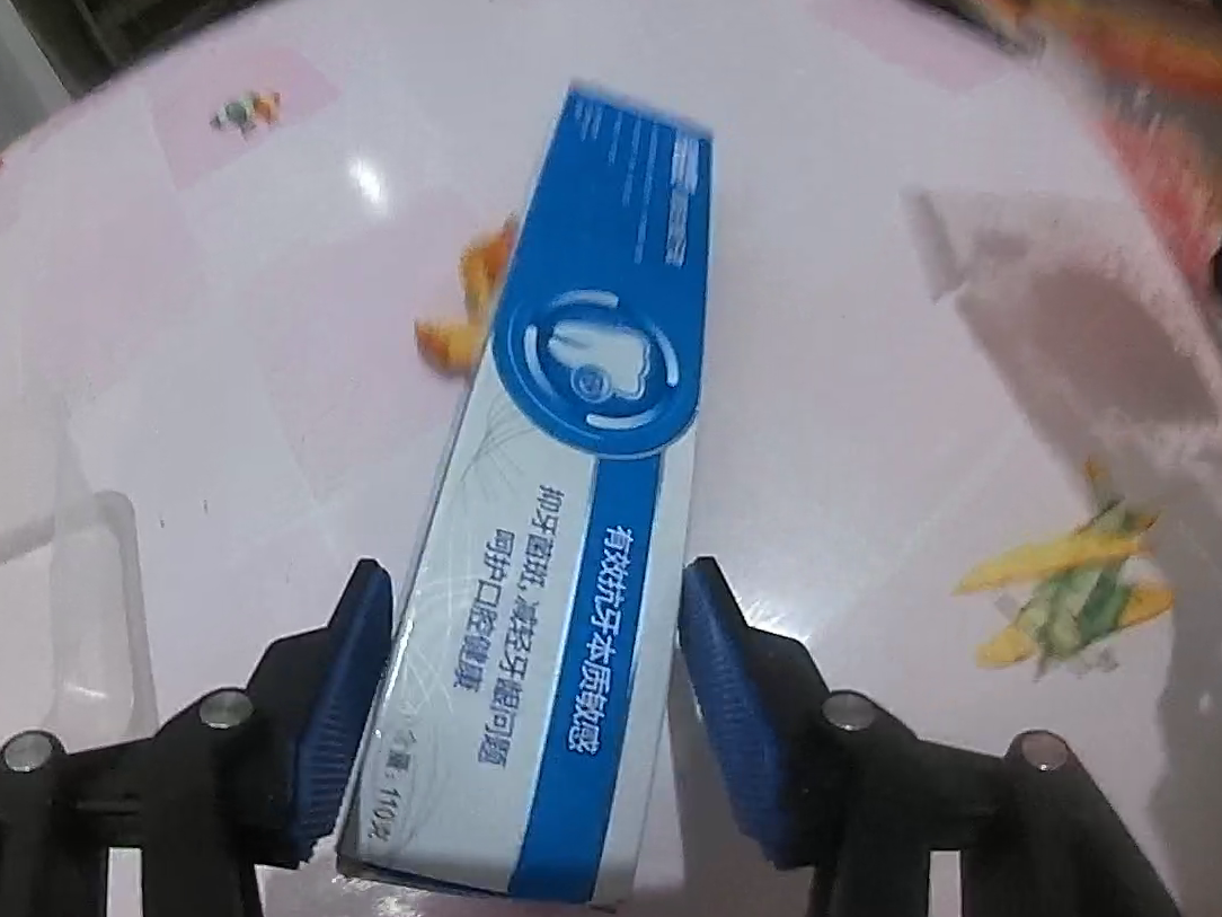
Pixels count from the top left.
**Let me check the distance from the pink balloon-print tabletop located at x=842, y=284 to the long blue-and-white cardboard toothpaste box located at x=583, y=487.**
11.9 centimetres.

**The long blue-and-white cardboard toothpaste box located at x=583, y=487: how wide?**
4.5 centimetres.

